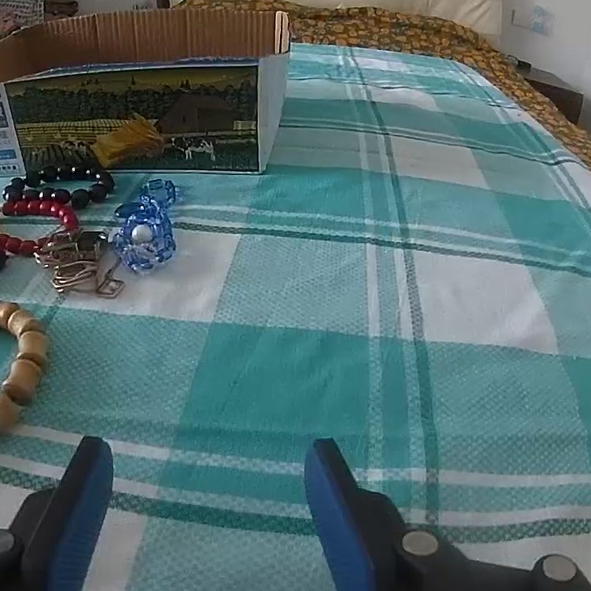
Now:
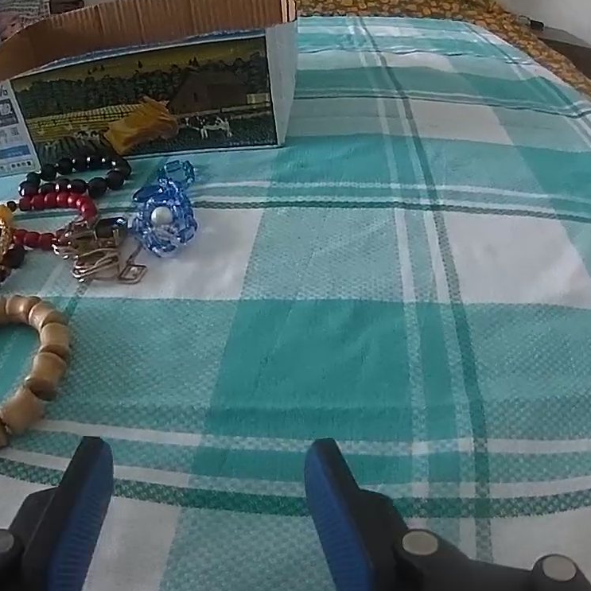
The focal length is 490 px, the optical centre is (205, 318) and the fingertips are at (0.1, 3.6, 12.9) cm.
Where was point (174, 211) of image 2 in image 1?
[154, 230]
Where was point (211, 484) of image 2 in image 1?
[177, 497]
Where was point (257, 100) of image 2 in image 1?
[243, 127]
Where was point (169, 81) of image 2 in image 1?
[159, 101]
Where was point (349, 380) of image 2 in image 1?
[312, 408]
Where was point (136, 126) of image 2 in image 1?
[123, 141]
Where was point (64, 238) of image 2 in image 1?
[45, 247]
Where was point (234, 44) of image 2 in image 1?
[226, 71]
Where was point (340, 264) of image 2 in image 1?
[310, 295]
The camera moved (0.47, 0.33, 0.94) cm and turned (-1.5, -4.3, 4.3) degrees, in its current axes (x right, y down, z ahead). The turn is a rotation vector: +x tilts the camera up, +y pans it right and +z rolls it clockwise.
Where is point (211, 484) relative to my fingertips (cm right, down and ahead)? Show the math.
Same point in image 1: (177, 497)
Lens distortion: too large to triangulate
Depth: about 15.5 cm
Right of the camera: about 0.2 cm
Down from the camera: about 5.5 cm
Offset = (right, down, depth) - fingertips = (0.2, 5.5, 15.5) - (0.1, 3.6, 12.9) = (0.1, 1.9, 2.6) cm
Between the fingers? no
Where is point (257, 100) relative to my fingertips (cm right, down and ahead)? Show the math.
Same point in image 1: (243, 127)
Lens distortion: too large to triangulate
Depth: about 29.8 cm
Right of the camera: about 3.4 cm
Down from the camera: about -14.3 cm
Offset = (right, down, depth) - fingertips = (3.4, -14.3, 29.8) - (0.1, 3.6, 12.9) = (3.3, -17.9, 16.9) cm
Between the fingers? no
